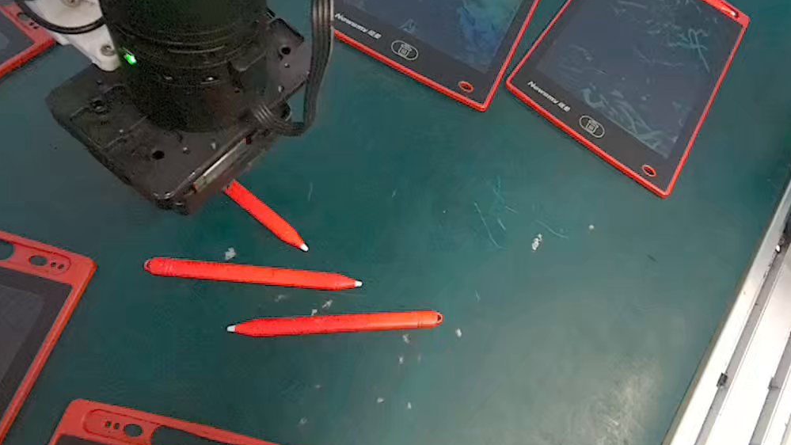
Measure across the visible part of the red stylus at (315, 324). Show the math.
True size ≈ 11.6 cm
Opposite edges: (227, 329), (442, 318)
Apparent size = √((442 − 227)² + (329 − 318)²) = 215 px
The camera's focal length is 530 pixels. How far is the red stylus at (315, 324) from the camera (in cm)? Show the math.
Depth = focal length × true size ÷ apparent size = 530 × 11.6 ÷ 215 = 28.6 cm
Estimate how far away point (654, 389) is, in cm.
32.2
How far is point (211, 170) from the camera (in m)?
0.23
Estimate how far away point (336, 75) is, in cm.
36.9
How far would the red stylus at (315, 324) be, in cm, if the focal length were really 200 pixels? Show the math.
Depth = focal length × true size ÷ apparent size = 200 × 11.6 ÷ 215 = 10.8 cm
